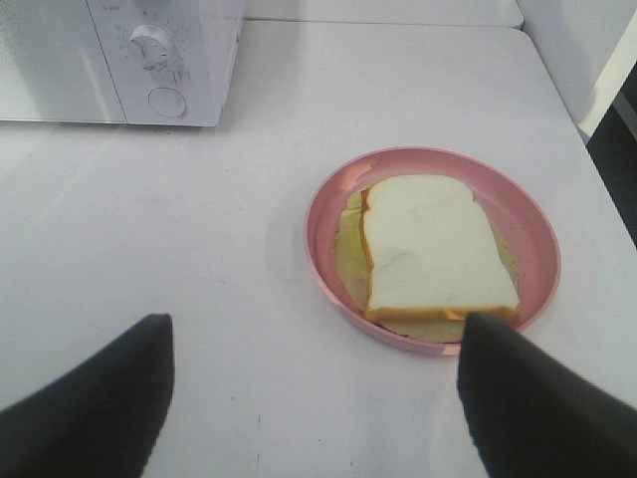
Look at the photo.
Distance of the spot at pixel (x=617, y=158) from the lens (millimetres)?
1676 millimetres.

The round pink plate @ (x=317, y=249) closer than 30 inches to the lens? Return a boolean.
True

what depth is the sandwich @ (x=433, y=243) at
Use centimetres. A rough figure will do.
38 centimetres.

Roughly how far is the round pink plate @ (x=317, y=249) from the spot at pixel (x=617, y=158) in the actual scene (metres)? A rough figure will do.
1.62 metres.

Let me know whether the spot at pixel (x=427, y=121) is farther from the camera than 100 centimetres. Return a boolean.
False

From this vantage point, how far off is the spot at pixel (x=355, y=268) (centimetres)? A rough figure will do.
40 centimetres.

